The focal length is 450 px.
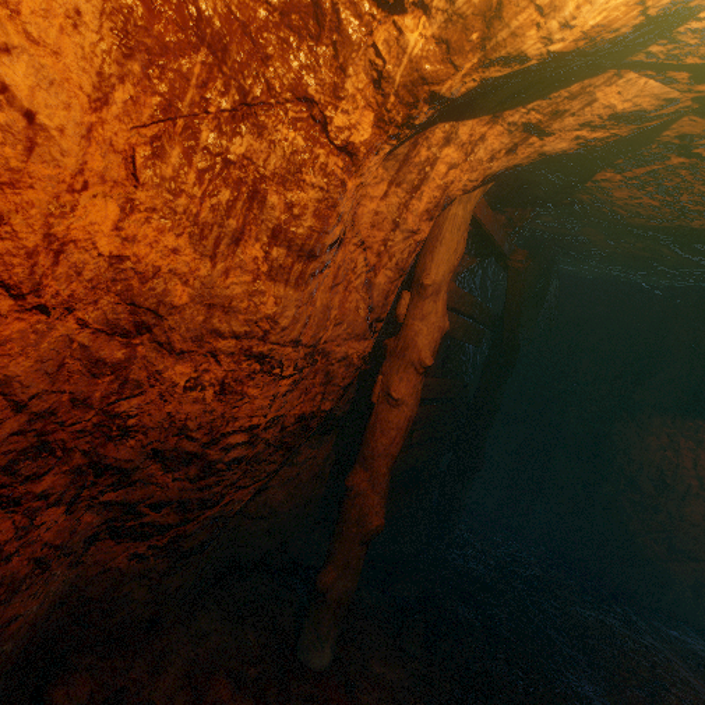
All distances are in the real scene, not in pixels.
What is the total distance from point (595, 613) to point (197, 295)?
6.18 meters

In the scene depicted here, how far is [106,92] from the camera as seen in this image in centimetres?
172

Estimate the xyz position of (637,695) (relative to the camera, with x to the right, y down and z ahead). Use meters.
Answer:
(2.75, 3.30, 4.60)

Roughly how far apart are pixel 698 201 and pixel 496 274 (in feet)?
13.1

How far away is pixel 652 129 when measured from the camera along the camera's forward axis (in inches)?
116

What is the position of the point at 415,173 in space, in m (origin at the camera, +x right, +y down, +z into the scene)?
(0.45, -1.29, 3.15)

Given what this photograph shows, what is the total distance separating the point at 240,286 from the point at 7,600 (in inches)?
79.6

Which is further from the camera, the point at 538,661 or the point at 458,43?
the point at 538,661

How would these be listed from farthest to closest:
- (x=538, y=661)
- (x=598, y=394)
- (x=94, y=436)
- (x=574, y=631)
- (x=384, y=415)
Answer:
(x=598, y=394), (x=574, y=631), (x=538, y=661), (x=384, y=415), (x=94, y=436)

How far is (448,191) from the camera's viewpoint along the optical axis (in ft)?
10.7

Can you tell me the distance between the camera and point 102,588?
3113mm

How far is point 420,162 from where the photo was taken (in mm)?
3114

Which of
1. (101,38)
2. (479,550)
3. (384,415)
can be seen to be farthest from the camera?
(479,550)

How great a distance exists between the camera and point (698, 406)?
21.5 ft

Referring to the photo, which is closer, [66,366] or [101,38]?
[101,38]

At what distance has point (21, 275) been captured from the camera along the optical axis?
169cm

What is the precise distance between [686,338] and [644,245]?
7.79 feet

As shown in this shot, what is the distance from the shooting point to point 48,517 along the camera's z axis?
2.40 meters

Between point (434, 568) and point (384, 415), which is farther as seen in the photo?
point (434, 568)

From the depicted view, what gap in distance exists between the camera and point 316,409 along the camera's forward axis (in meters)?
3.68

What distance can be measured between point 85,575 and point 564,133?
14.1 ft

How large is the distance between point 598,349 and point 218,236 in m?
7.02

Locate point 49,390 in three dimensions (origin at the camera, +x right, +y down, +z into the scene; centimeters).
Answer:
(-142, 17, 207)
